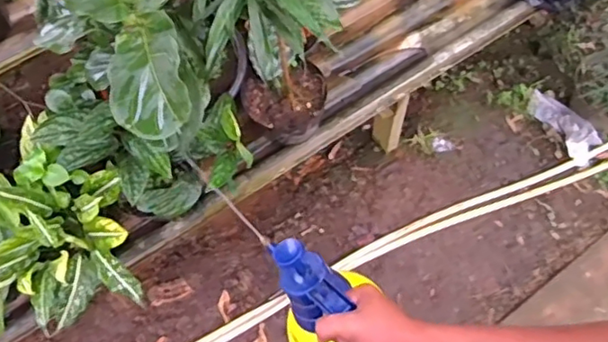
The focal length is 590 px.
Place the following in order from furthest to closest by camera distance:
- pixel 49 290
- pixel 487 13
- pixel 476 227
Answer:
pixel 476 227 > pixel 487 13 > pixel 49 290

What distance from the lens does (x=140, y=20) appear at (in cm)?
84.6

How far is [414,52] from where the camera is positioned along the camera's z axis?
1.436 metres

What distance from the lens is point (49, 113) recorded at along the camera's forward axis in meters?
1.159

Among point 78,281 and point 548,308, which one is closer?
point 78,281

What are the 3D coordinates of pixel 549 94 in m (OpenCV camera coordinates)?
(0.770, -0.243, 1.815)

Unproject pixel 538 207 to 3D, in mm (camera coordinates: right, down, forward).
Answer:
(676, 102, 1697)

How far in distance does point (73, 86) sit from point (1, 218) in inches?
11.72

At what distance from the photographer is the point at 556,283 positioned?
161.5 centimetres

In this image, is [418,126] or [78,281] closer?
[78,281]

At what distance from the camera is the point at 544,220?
1685mm

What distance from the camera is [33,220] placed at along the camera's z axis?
1084 millimetres

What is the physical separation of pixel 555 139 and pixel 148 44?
1370 mm

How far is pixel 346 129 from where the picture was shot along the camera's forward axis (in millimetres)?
1394

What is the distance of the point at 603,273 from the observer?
1617 millimetres

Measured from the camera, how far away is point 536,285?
1620 mm

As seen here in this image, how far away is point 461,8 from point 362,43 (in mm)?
277

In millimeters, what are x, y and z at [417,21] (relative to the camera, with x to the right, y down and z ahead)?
(290, -382, 1461)

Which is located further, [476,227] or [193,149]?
[476,227]

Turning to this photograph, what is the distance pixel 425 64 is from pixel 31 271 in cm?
97.4

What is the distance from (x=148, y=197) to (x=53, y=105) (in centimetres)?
26.1

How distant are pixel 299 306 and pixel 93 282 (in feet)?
2.002

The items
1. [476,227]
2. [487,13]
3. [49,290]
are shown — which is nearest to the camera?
[49,290]
